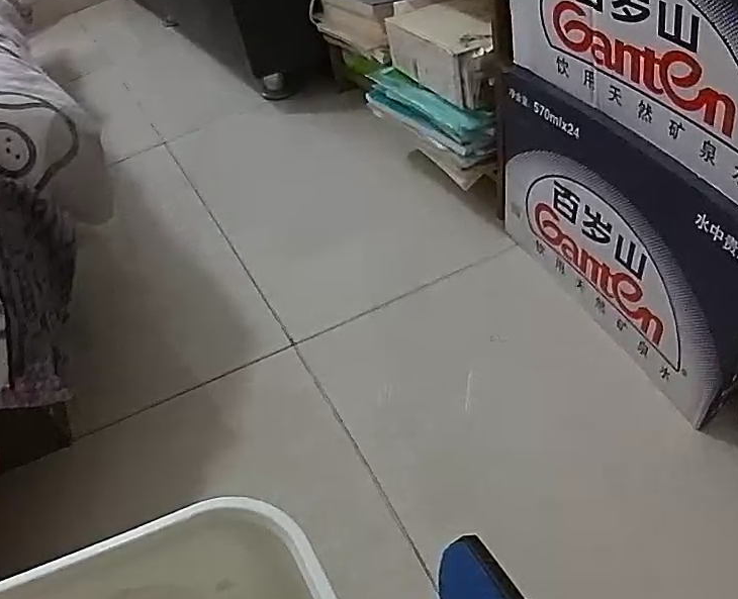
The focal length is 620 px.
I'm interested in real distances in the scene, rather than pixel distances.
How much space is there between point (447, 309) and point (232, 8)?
0.652m

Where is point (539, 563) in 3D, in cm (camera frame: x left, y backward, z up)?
(-16.2, -50.7, -22.3)

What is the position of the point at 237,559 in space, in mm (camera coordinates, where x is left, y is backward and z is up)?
(65, -301, -135)

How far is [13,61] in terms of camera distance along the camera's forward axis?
1.986 feet

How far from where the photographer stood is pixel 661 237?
1.775 feet

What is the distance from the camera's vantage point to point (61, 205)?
0.532 meters

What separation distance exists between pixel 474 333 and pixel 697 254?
0.276 metres

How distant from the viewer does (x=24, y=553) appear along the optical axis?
53.0cm

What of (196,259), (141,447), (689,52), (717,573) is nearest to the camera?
(689,52)

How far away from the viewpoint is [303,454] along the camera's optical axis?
60.3cm

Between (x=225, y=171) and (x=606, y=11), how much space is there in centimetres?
67.3

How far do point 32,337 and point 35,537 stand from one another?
0.778 feet

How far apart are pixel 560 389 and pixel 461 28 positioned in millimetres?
449

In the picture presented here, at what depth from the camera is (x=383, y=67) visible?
35.48 inches

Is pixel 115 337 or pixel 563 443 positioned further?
pixel 115 337

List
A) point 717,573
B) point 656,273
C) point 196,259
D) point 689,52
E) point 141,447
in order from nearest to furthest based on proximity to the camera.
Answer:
point 689,52
point 717,573
point 656,273
point 141,447
point 196,259

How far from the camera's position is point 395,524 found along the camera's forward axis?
544 mm

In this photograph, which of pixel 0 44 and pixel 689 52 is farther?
pixel 0 44

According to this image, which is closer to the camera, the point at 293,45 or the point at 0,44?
the point at 0,44

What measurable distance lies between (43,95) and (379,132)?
22.80 inches

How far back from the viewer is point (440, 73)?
0.746 m

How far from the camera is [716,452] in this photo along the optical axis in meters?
0.564

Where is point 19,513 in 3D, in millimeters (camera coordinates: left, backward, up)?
(368, -563, -228)
